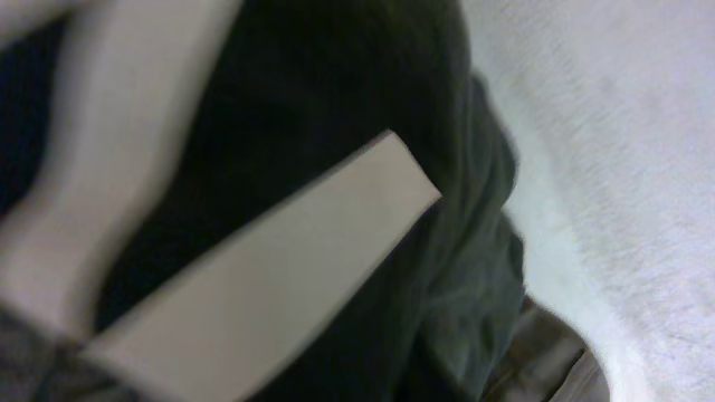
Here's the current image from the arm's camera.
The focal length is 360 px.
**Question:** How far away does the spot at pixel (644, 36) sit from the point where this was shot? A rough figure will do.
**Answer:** ~14 cm

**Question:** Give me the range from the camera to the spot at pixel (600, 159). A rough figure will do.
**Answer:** ~17 cm

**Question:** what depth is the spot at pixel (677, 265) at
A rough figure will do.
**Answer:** ~17 cm

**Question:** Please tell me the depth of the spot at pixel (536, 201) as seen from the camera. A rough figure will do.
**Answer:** ~21 cm

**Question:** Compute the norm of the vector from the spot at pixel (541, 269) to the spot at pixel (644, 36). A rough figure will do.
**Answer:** ~14 cm

